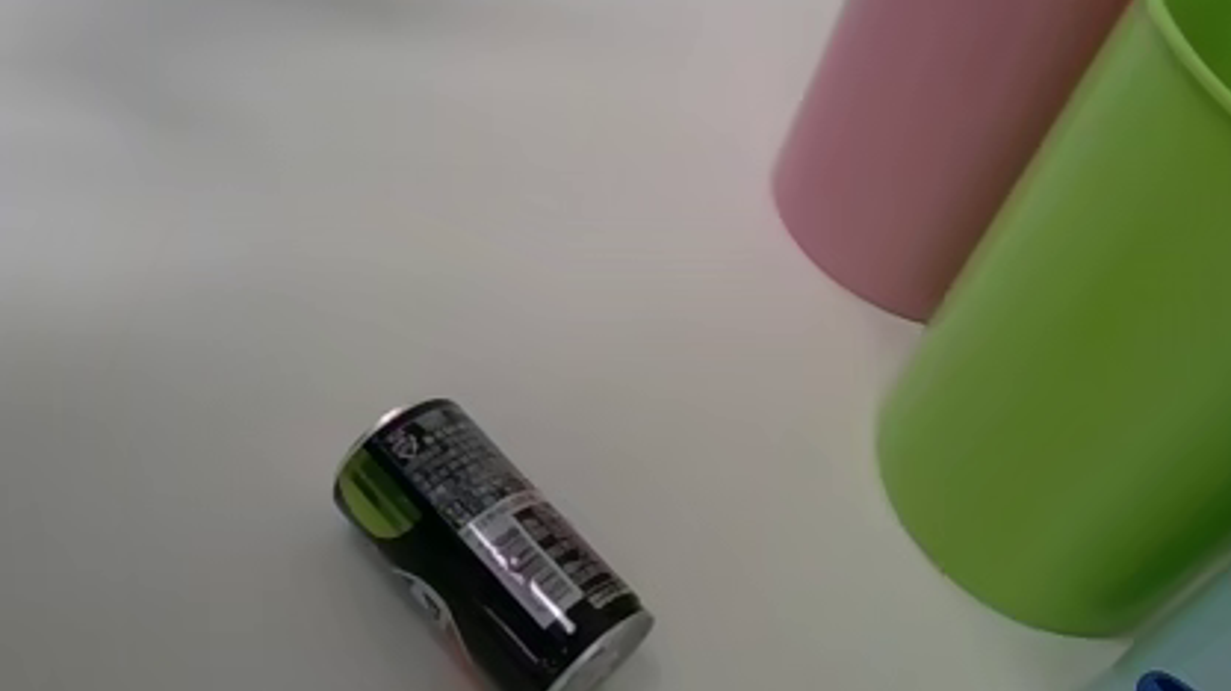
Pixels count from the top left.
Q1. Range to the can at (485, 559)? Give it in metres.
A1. I'd estimate 0.354 m.

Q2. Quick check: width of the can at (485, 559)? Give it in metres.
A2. Around 0.050 m across.

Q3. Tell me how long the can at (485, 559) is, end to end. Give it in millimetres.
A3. Probably 109 mm.

